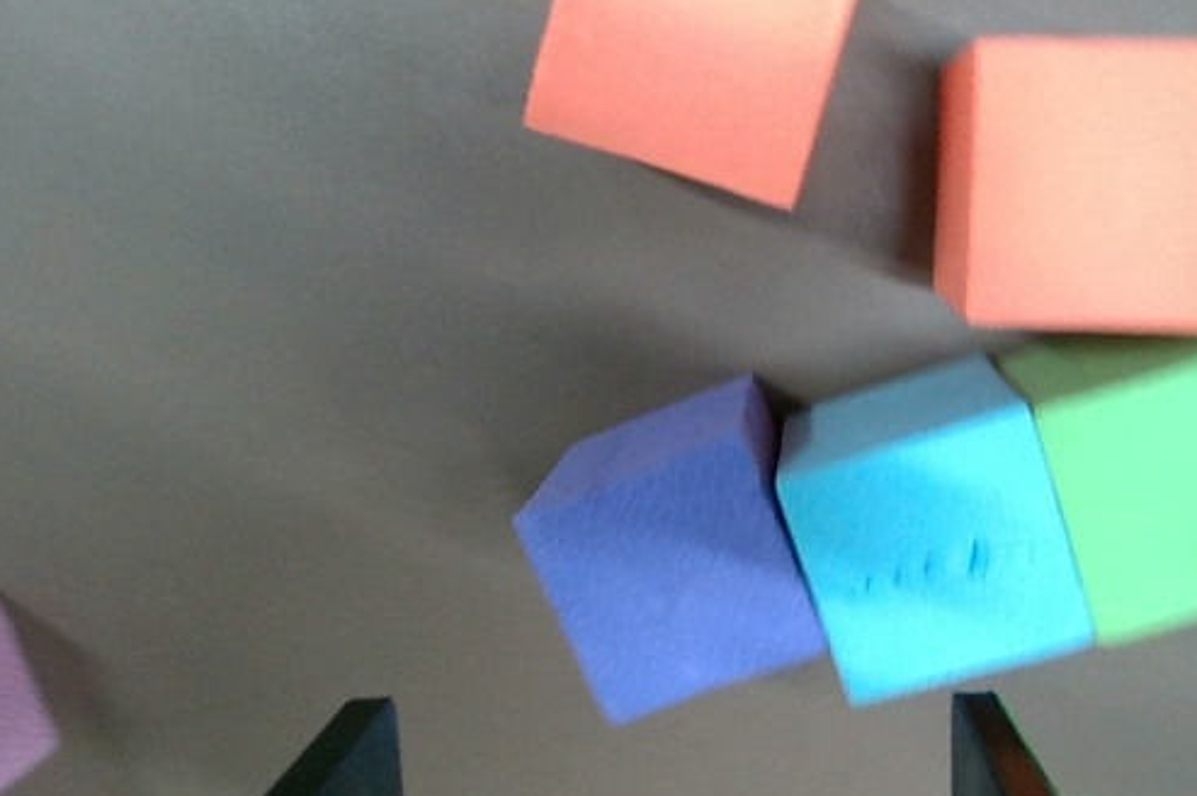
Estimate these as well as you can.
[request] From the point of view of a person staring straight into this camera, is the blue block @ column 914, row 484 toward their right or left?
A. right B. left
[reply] B.
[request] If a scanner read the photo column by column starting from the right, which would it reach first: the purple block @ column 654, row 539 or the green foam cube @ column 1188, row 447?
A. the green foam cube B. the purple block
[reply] A.
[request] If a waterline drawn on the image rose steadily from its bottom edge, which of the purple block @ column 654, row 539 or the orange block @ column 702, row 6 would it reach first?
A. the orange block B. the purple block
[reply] B.
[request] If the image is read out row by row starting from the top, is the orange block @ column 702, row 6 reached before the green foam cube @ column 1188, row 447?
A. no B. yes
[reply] B.
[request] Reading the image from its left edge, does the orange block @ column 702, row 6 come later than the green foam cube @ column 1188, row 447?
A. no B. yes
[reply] A.
